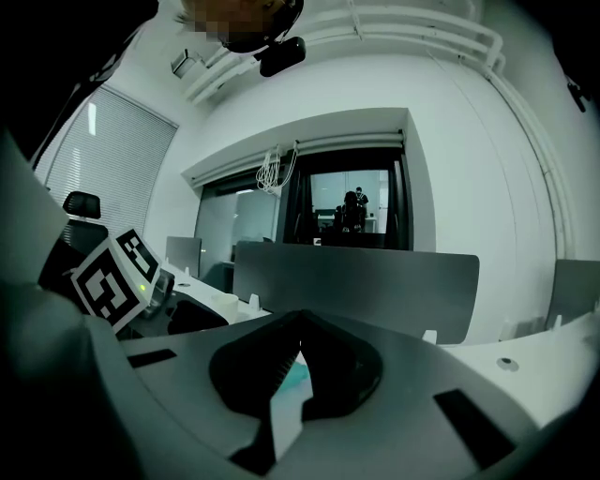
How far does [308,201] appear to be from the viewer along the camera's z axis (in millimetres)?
1182

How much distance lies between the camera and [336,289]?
365 millimetres

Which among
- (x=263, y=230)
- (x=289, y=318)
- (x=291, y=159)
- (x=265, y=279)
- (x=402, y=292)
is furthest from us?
(x=263, y=230)

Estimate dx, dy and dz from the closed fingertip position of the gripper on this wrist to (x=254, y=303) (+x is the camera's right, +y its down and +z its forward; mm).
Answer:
(-165, 164, 369)

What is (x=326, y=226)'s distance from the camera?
128.8cm

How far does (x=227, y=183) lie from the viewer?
148.8 cm

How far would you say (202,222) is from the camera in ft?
5.144

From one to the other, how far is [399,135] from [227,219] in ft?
5.432

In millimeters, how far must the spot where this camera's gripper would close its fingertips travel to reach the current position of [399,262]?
311

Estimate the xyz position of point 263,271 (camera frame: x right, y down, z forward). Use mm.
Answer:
(-132, 97, 474)

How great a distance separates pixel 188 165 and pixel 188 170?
0.052 metres

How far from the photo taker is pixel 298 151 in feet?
2.929

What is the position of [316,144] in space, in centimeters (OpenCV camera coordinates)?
(9.2, -64.7, 82.3)

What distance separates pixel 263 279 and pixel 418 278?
1.494 feet

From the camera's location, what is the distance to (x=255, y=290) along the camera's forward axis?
0.489 metres

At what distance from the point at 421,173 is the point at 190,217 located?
2156 mm

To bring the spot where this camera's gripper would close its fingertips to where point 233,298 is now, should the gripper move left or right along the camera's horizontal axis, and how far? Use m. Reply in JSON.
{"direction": "left", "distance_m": 0.189}

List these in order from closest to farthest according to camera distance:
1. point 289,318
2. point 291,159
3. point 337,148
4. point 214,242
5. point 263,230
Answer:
1. point 289,318
2. point 337,148
3. point 291,159
4. point 263,230
5. point 214,242

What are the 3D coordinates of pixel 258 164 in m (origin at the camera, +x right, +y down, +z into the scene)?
(-0.348, -0.622, 1.013)

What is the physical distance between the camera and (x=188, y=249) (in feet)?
2.517

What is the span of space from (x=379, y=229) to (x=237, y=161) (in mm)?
1363

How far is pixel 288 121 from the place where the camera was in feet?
2.357

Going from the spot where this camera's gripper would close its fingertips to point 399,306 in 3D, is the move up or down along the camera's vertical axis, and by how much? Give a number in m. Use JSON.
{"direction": "down", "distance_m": 0.102}

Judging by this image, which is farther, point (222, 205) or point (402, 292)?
point (222, 205)

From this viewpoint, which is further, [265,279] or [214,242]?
[214,242]

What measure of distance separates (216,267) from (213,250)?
194 mm

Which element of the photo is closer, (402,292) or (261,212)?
(402,292)
